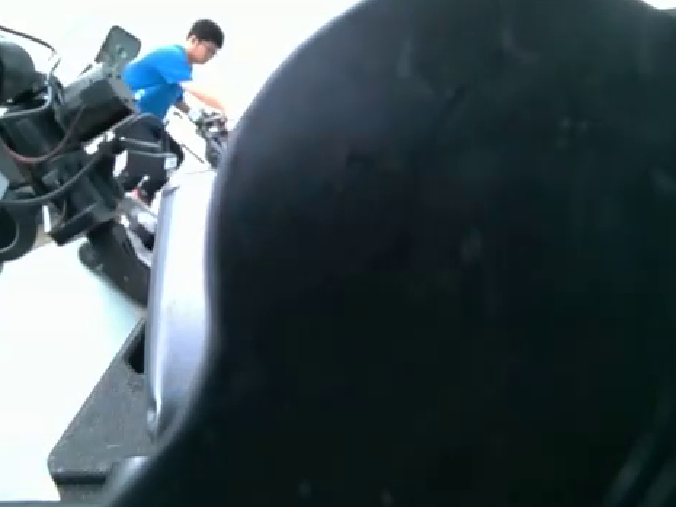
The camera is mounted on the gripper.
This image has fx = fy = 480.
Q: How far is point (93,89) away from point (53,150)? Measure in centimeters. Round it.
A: approximately 7 cm
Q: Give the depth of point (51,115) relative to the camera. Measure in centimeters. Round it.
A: approximately 43 cm
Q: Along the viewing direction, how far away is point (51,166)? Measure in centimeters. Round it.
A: approximately 44 cm
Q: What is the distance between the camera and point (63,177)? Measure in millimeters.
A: approximately 438 mm
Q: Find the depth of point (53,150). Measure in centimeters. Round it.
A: approximately 43 cm
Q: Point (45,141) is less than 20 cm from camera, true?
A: no
